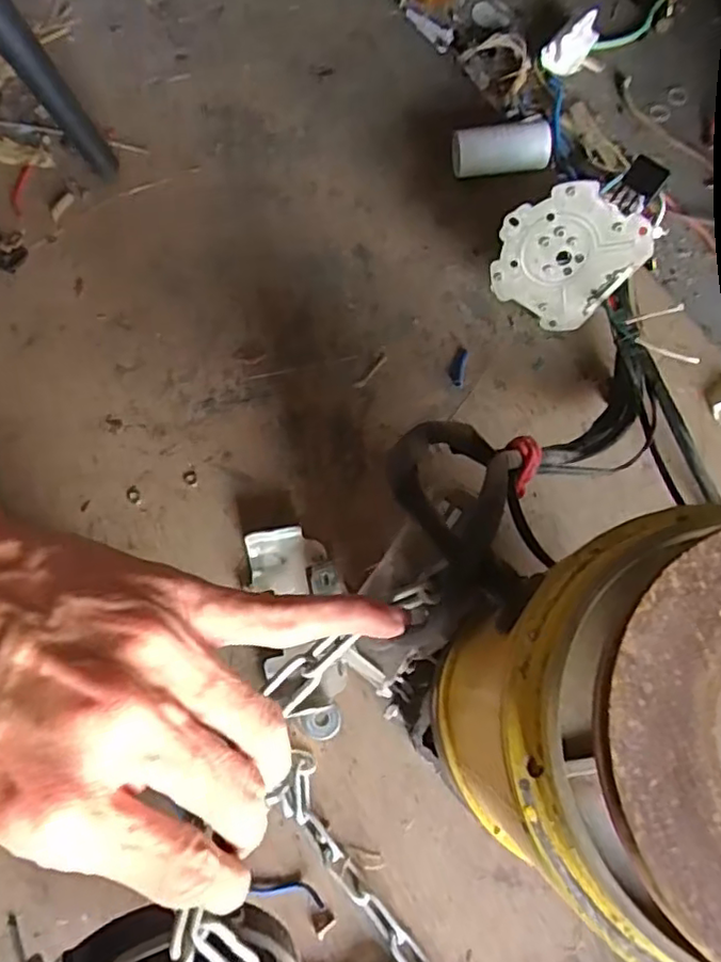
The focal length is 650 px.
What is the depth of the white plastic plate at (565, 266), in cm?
41.1
